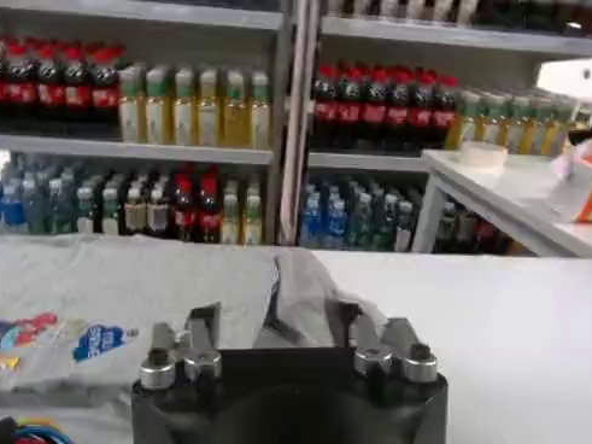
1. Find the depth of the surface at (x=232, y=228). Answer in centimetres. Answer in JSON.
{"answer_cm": 121.2}
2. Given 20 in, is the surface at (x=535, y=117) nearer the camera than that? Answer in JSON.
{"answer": false}
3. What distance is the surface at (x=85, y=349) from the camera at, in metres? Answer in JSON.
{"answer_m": 0.270}
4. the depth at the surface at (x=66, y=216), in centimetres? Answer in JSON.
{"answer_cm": 114.1}
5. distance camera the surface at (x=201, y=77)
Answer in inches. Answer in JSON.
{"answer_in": 42.5}
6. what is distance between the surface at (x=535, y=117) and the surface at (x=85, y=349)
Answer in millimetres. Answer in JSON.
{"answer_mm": 1353}
